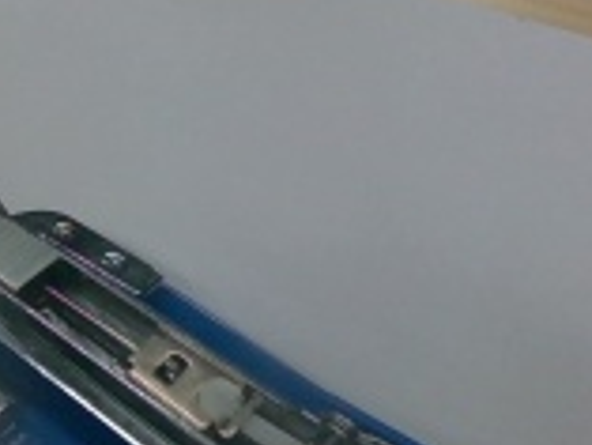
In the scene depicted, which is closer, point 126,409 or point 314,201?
point 126,409

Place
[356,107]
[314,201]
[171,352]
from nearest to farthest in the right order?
1. [171,352]
2. [314,201]
3. [356,107]

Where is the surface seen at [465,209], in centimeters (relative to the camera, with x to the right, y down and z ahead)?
(4.4, -0.3, 22.1)

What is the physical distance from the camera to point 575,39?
280 millimetres

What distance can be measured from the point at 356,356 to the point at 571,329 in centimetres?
5.0

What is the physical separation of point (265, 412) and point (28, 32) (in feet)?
0.69

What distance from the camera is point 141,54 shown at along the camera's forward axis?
11.13 inches

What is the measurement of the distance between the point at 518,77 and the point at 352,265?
9.9 centimetres

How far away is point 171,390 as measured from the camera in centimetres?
14.3

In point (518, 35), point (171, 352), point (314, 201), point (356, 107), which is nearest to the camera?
point (171, 352)

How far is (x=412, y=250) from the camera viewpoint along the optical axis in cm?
21.0

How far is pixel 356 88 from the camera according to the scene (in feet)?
0.86

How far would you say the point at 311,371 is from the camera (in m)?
0.18

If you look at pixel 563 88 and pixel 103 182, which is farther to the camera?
pixel 563 88

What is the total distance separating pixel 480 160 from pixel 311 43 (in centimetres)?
8.1

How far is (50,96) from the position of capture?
0.870 ft

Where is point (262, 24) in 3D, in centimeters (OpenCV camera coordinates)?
(-1.3, -7.1, 29.4)

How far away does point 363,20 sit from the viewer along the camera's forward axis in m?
0.29

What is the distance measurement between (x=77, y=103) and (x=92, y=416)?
13.9cm

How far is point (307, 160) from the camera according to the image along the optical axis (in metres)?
0.24

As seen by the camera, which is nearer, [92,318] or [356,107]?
[92,318]

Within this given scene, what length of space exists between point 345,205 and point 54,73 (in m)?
0.12

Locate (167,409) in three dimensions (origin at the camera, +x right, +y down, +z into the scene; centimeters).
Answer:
(-2.2, 3.2, 14.0)
